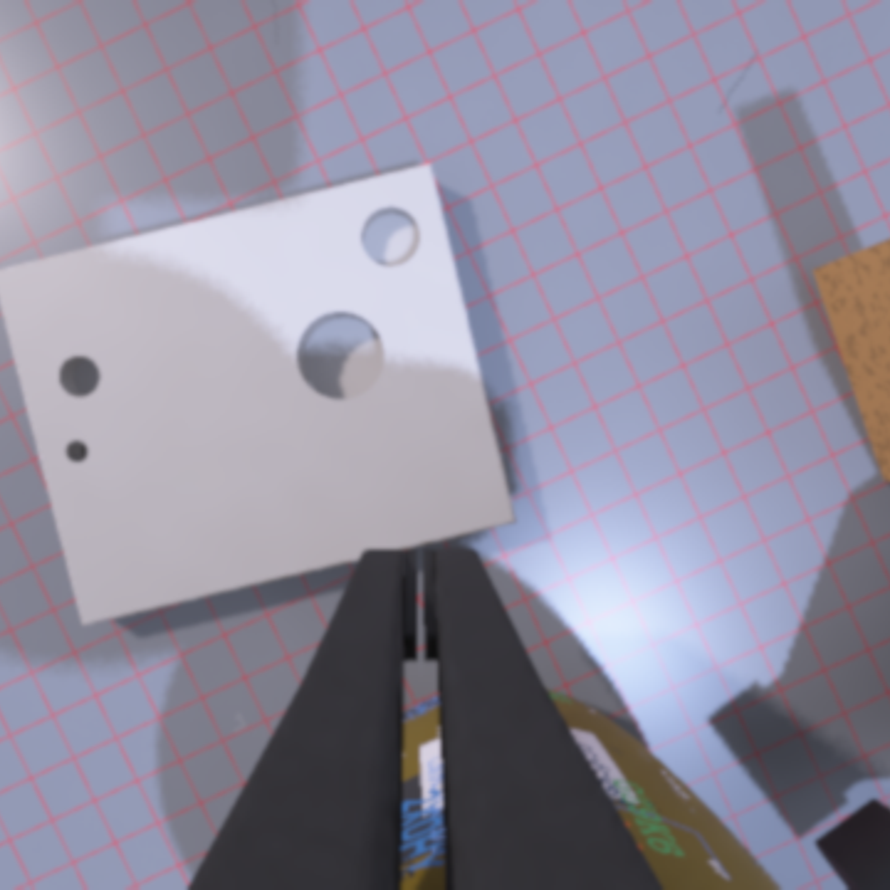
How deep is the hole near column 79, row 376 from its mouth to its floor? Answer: 0.2in
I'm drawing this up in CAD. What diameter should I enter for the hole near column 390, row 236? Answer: 0.5in
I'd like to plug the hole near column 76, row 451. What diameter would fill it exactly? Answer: 0.2in
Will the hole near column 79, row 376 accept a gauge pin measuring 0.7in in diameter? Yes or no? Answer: no
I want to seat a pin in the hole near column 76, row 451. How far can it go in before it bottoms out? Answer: 0.3in
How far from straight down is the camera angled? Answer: 2°
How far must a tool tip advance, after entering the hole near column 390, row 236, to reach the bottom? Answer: 0.2in
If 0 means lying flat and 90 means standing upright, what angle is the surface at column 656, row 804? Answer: 88°
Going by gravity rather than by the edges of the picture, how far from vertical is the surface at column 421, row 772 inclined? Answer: 4°
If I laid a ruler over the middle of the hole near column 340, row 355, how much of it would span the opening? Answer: 0.7in
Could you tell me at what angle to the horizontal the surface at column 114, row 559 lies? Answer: 0°
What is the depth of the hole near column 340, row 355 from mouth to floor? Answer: 0.3in
